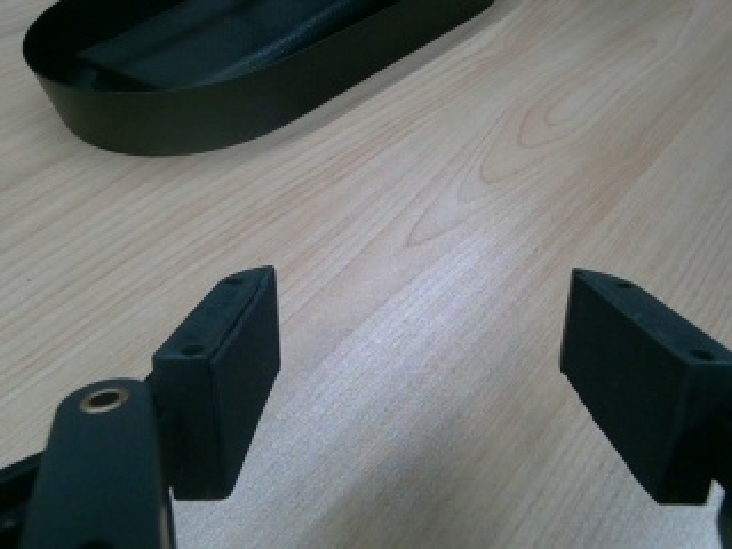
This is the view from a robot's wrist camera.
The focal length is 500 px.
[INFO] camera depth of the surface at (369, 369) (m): 0.149
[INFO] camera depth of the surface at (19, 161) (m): 0.229
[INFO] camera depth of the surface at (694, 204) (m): 0.183
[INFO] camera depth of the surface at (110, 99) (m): 0.204
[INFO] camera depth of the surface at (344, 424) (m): 0.139
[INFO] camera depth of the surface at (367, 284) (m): 0.170
